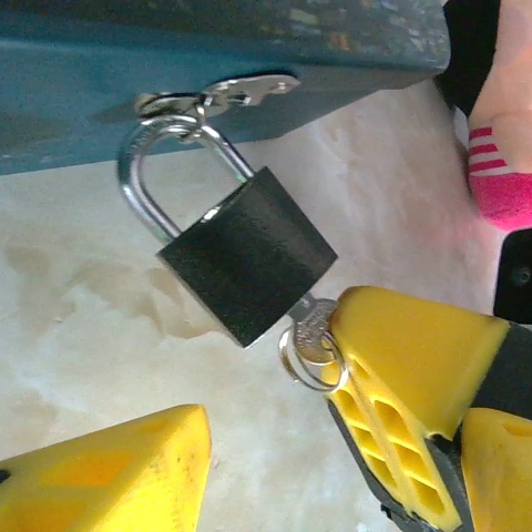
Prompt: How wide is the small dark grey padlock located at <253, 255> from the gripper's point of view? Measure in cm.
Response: Somewhere near 3.1 centimetres.

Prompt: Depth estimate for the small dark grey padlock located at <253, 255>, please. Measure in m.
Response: 0.101 metres.

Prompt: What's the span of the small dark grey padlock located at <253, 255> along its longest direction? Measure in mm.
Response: Approximately 52 millimetres.

